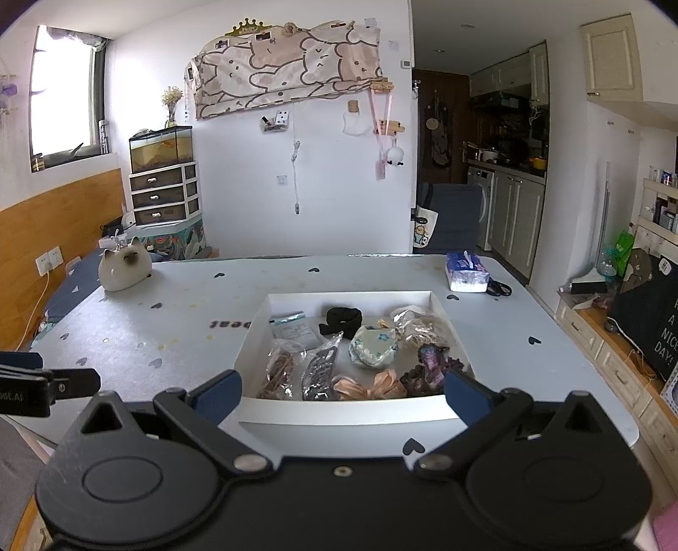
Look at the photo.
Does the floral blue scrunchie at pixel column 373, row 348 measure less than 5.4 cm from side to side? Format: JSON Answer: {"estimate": false}
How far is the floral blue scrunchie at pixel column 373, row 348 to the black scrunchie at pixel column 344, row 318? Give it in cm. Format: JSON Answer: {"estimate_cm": 11.0}
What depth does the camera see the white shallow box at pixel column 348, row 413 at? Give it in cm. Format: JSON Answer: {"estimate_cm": 36.0}
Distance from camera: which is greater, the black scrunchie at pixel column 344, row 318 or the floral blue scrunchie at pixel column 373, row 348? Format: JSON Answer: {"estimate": "black scrunchie"}
